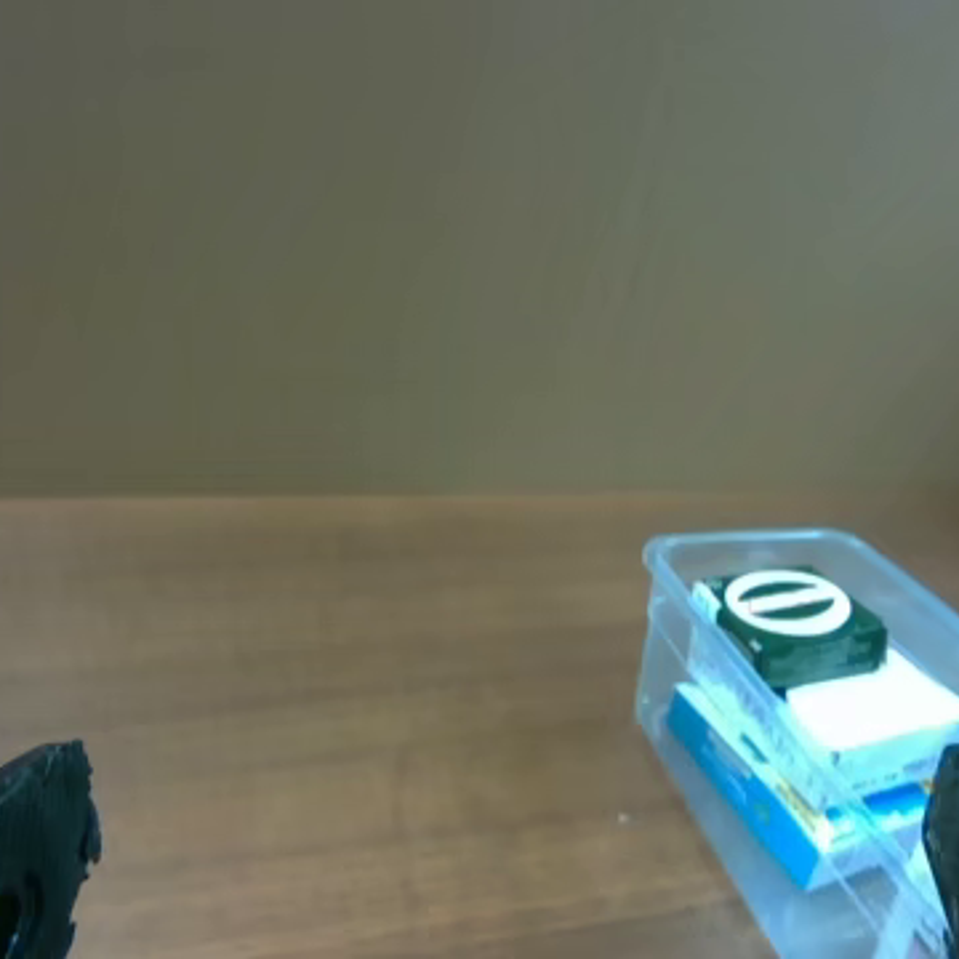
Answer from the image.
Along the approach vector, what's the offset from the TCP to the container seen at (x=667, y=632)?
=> Approximately 27.5 cm.
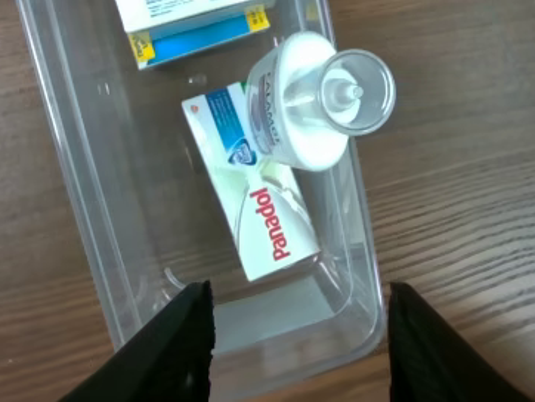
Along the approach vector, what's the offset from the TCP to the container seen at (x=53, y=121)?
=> Approximately 11.7 cm.
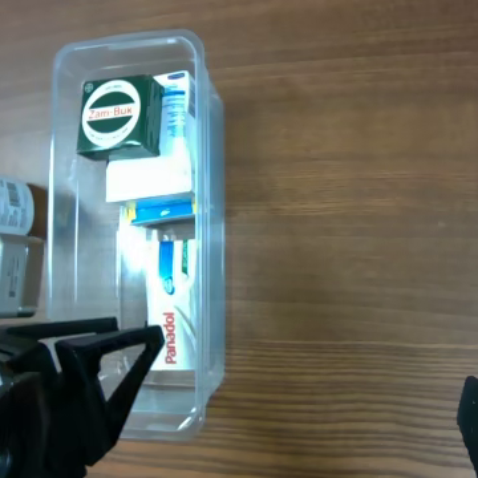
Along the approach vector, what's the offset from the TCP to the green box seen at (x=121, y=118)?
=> Approximately 27.7 cm.
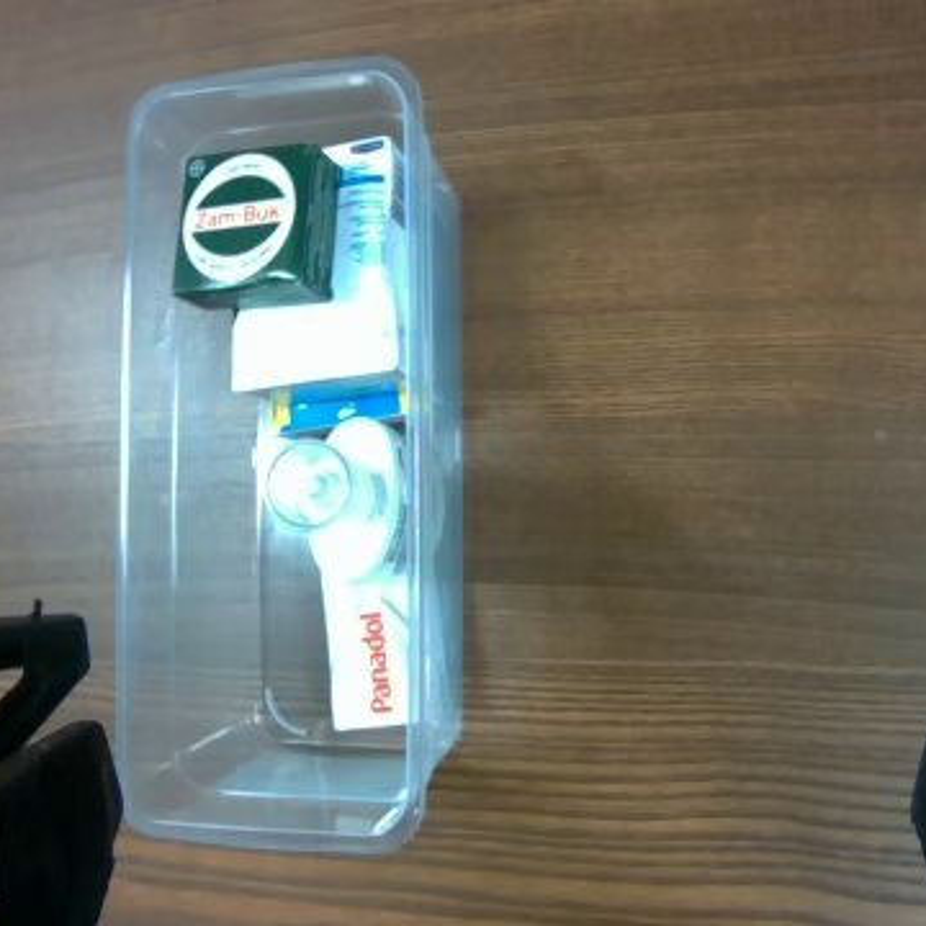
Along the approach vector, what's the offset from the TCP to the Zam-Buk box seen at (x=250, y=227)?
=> Approximately 27.9 cm.
